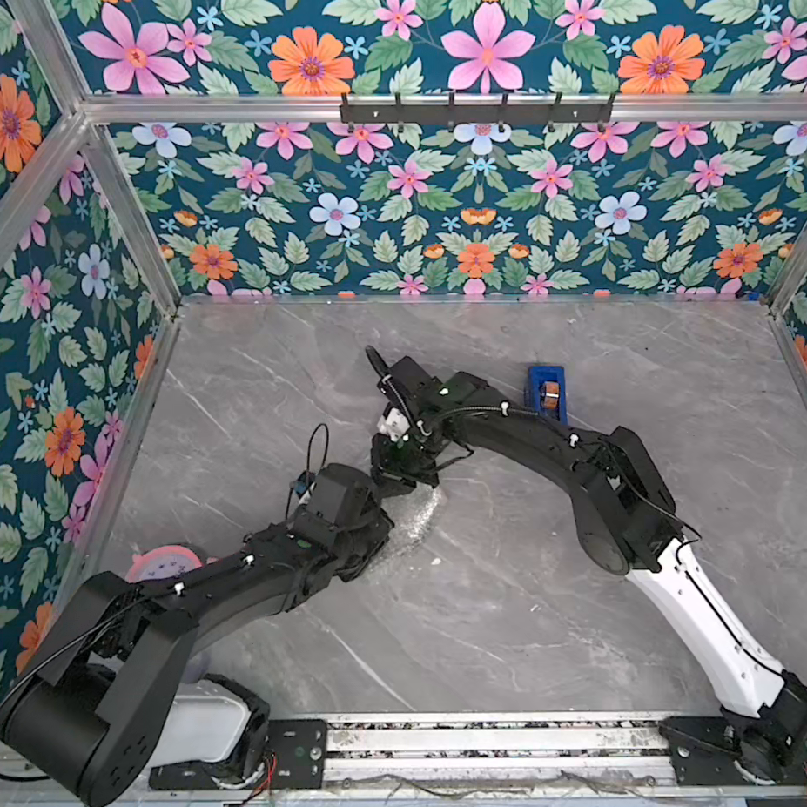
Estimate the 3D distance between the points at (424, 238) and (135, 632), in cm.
82.2
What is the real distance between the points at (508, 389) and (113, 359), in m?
0.677
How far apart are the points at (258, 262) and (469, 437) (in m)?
0.645
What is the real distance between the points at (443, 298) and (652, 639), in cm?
69.4
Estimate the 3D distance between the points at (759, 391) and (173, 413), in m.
0.999
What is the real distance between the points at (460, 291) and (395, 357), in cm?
21.3
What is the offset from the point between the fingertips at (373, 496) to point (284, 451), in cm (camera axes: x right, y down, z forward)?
-15.1, -5.9, 6.4
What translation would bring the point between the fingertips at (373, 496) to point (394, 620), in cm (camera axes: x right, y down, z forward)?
3.9, 14.5, -10.1
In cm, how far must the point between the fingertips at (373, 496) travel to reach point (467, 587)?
19.1
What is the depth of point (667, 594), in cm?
64.3
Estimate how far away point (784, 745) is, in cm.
64.2
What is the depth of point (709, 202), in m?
1.106
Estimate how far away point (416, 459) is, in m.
0.869
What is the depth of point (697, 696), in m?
0.796
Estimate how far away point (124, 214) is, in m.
1.079
